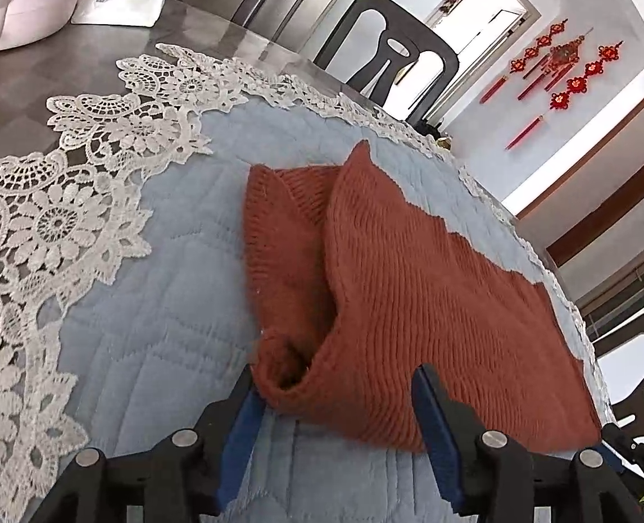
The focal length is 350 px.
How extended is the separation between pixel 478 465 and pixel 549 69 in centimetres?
323.9

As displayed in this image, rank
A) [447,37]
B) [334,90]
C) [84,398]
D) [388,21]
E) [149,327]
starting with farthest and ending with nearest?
[447,37], [388,21], [334,90], [149,327], [84,398]

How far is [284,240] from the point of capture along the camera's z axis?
15.9cm

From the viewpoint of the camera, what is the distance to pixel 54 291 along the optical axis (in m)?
0.099

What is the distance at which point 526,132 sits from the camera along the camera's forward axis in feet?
7.219

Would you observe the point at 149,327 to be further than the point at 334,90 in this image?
No

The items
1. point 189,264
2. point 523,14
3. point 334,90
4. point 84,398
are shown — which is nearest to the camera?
point 84,398

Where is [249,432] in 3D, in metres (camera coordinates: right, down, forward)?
(-0.021, 0.048, 0.088)

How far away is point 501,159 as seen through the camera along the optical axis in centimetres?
238.0

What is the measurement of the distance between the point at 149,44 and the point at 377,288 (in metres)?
0.299

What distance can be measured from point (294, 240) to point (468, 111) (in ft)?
11.537

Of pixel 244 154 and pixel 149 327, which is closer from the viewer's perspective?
pixel 149 327

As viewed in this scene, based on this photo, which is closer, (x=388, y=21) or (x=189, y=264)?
(x=189, y=264)

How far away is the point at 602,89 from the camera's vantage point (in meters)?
1.585

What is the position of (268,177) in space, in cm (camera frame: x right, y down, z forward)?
(-2.7, -4.2, 17.0)

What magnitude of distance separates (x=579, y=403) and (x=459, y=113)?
11.597 feet

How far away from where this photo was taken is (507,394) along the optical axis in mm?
177

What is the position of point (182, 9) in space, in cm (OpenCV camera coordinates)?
(-19.3, -34.7, 35.4)

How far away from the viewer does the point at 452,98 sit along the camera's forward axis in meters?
3.168

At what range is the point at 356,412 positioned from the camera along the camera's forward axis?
119 mm

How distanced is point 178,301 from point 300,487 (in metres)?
0.085

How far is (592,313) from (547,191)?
1196 mm

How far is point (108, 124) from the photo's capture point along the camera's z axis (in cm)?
16.1
